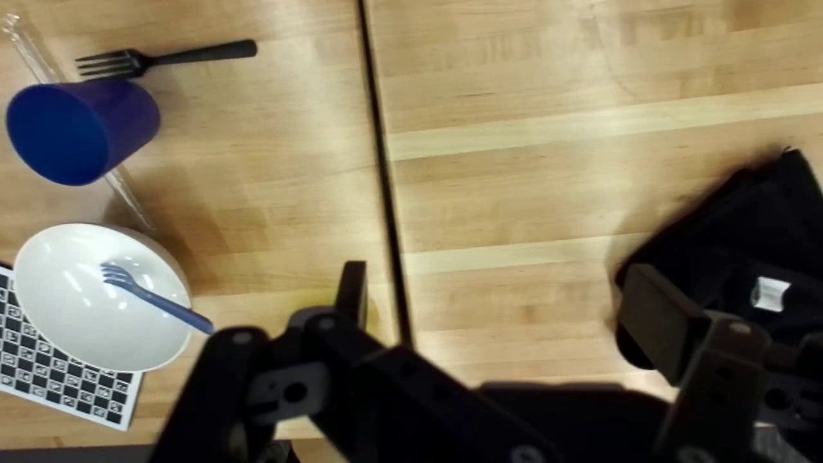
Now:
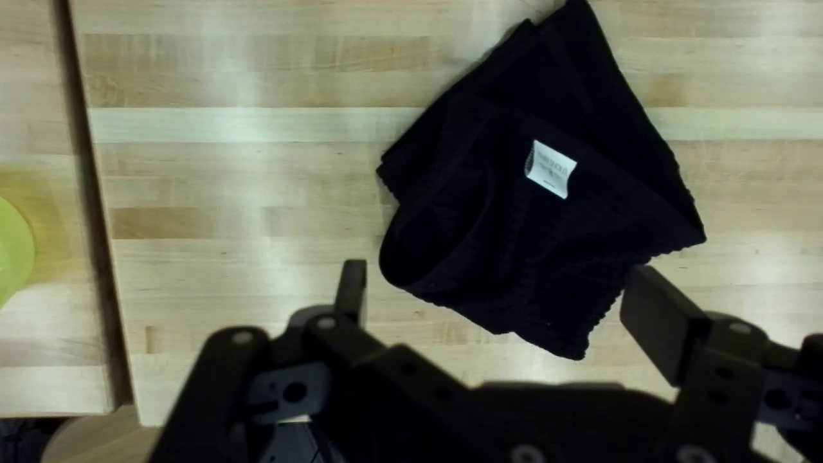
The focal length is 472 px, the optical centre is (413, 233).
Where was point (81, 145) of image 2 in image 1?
[395, 275]
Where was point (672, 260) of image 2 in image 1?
out of view
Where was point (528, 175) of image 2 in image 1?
[756, 304]
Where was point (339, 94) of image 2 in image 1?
[584, 229]
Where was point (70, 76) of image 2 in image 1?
[390, 234]
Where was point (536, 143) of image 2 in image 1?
[760, 278]
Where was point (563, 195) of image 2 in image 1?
[780, 309]
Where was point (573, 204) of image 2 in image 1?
[786, 313]
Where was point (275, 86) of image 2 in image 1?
[536, 228]
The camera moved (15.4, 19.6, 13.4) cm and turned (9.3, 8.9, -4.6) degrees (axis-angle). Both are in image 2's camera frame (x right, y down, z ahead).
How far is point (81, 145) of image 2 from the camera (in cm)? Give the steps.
In image 1: (395, 275)
Lens distortion: small
With the camera's turn undone = (395, 275) rotated by (-9.3, -8.9, 4.6) degrees = (312, 351)
Parallax in x = 312 - 81 = 231 px
Pixels from centre = 312 - 413 = -101 px
Depth = (focal length × move right - pixels from centre × move ahead) / parallax = (472 × 15.4 - (-101) × 13.4) / 231 = (7268.8 - (-1353.4)) / 231 = 8622.2 / 231 = 37.3 cm
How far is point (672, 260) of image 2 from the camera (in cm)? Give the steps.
In image 1: out of view, so can't triangulate
Depth by eye ≈ 42.8 cm
